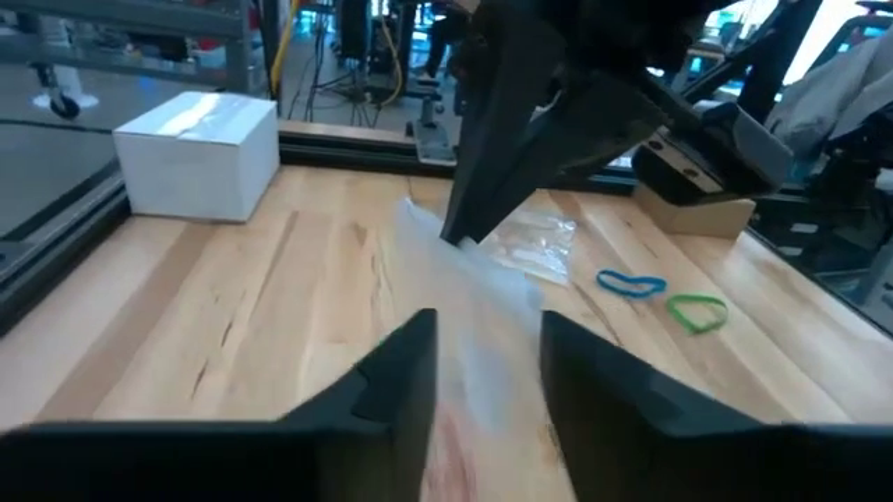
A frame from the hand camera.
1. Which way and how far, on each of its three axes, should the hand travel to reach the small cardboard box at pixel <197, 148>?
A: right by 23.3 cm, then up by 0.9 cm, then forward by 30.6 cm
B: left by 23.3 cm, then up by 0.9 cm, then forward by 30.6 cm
B
